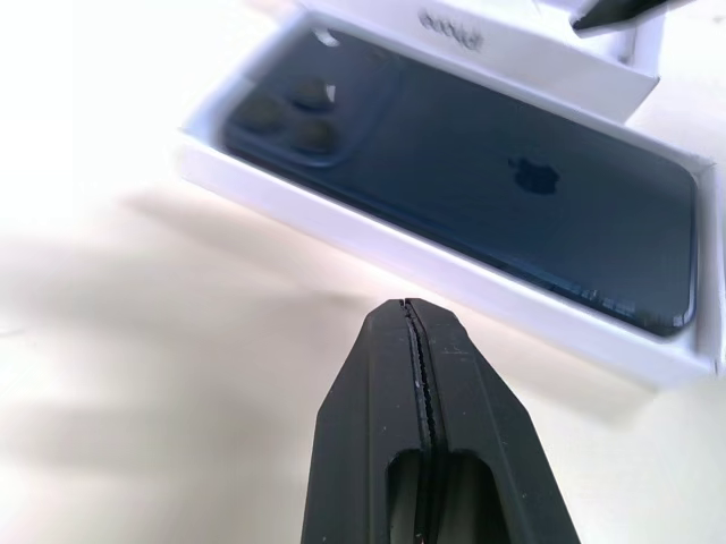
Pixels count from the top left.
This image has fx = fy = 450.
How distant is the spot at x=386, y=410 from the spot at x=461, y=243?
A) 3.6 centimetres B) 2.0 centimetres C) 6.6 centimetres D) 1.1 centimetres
C)
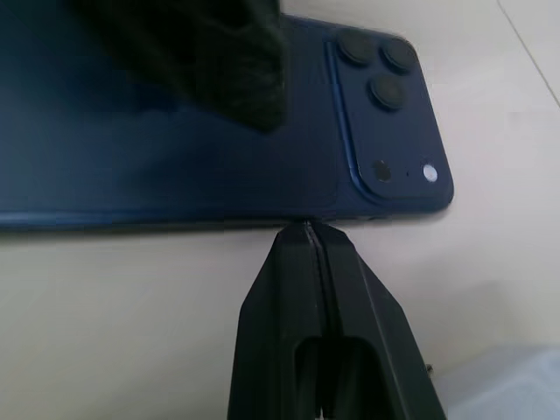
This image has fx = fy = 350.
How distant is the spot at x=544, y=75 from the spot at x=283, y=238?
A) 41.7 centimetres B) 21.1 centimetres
B)
